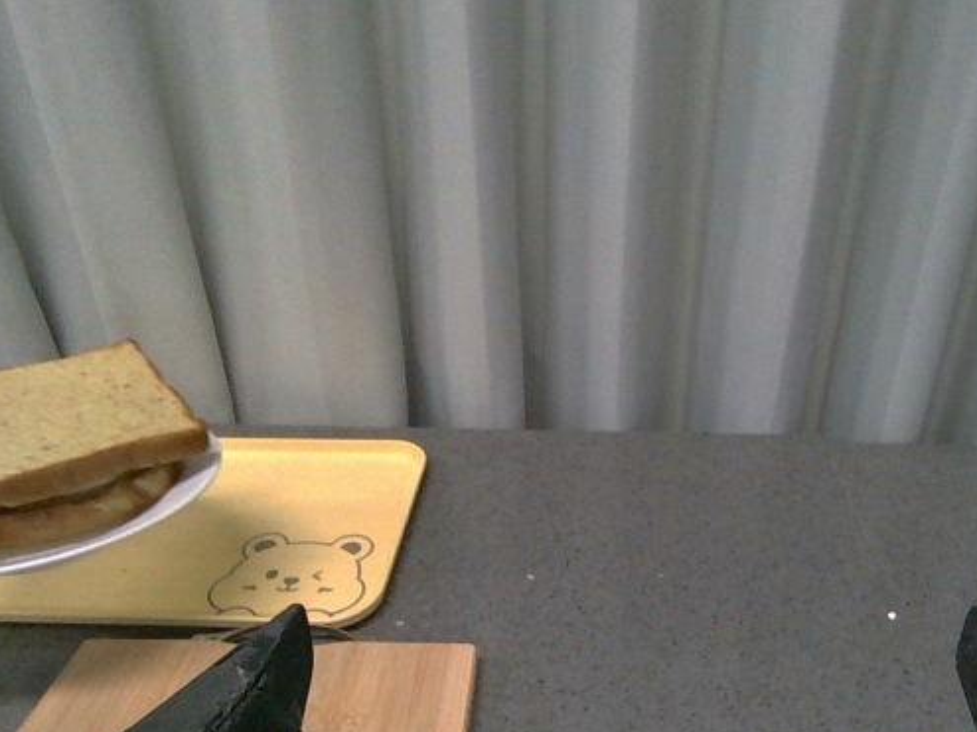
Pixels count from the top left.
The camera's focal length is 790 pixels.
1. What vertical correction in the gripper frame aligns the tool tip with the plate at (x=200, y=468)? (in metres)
Down: 0.171 m.
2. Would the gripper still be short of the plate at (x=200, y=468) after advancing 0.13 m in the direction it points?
Yes.
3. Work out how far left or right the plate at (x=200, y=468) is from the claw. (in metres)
Left: 0.217 m.
